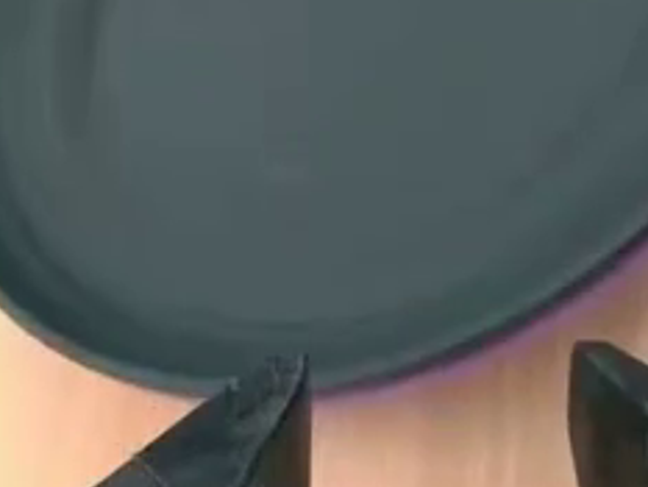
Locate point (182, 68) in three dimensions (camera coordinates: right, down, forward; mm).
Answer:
(-35, -43, 222)

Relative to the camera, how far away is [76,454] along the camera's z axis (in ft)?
0.683

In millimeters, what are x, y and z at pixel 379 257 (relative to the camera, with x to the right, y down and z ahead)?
(11, 3, 179)

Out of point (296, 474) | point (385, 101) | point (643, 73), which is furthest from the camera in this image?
point (385, 101)

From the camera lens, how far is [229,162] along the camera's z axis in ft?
0.677

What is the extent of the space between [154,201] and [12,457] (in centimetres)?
7.0

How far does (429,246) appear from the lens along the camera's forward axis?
0.572 ft

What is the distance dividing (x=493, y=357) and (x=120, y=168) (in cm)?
10.6

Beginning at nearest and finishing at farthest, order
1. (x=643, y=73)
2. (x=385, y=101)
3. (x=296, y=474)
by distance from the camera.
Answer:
(x=296, y=474)
(x=643, y=73)
(x=385, y=101)

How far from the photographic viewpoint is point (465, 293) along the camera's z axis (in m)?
0.167

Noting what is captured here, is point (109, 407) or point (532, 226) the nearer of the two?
point (532, 226)

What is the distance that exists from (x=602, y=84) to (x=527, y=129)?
0.016 metres

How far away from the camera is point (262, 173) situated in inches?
7.91

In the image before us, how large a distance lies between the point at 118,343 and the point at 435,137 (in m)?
0.079

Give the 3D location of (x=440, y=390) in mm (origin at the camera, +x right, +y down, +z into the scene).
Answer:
(22, 28, 169)

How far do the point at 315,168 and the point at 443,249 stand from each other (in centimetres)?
3.7

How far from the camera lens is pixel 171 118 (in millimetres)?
219

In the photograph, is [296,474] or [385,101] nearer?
[296,474]

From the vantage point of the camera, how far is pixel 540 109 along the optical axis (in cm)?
17.3

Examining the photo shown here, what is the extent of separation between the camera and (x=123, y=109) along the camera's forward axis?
0.227 m

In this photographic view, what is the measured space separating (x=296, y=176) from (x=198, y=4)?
2.36 inches

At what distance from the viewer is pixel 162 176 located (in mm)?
215

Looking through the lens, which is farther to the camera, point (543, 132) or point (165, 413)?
point (165, 413)
